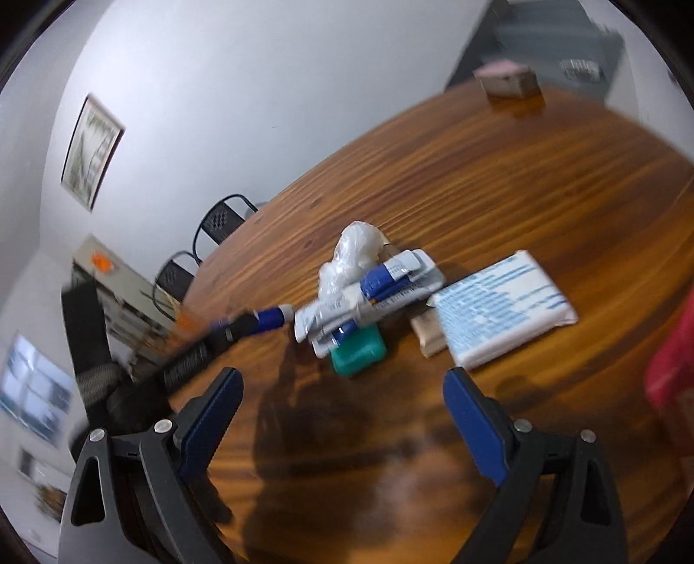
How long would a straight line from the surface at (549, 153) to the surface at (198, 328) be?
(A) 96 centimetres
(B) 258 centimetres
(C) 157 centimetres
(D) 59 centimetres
D
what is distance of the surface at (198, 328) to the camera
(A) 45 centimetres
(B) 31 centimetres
A
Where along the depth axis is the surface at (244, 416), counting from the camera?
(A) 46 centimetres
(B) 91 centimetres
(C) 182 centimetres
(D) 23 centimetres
D
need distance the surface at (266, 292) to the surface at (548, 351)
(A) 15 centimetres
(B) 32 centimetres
B
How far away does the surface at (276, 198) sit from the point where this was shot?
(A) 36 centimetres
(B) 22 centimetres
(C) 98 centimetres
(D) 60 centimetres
D
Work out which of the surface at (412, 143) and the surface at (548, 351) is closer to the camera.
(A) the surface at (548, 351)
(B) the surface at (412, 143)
A
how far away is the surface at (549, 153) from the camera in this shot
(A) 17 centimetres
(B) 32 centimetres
A
